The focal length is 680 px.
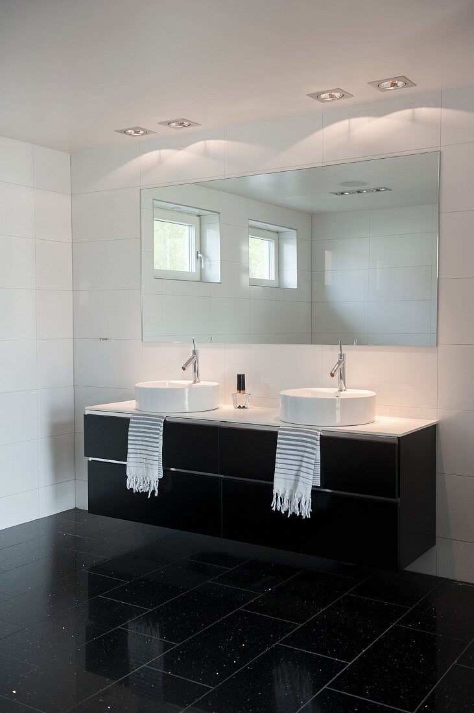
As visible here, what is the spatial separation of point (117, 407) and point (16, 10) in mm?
2081

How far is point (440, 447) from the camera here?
3.23 meters

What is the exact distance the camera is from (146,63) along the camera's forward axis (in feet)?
9.17

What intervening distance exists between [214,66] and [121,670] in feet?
7.75

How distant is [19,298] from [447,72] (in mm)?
2677

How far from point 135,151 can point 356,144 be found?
144 centimetres

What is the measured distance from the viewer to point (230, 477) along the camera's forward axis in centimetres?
328

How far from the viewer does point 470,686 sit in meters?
2.32

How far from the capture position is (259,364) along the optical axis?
378cm

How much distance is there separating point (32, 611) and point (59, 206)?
2.53m

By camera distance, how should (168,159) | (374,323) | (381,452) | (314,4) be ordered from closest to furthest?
(314,4)
(381,452)
(374,323)
(168,159)

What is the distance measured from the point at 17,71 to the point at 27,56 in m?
0.19

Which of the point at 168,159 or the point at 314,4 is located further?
the point at 168,159

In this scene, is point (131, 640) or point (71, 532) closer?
point (131, 640)

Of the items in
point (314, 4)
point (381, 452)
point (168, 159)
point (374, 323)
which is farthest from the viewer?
point (168, 159)

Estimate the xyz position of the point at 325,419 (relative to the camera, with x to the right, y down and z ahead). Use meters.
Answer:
(0.39, 0.28, 3.03)

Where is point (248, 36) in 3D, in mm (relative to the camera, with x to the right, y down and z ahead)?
(41, -1176, 2518)

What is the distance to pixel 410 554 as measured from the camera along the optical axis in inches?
117

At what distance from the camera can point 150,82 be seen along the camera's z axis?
3010mm

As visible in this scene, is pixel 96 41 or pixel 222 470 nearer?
pixel 96 41

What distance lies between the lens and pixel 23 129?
382cm

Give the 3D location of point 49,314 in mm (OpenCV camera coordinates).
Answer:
(-1190, -270, 4348)

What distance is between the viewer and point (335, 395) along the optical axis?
132 inches
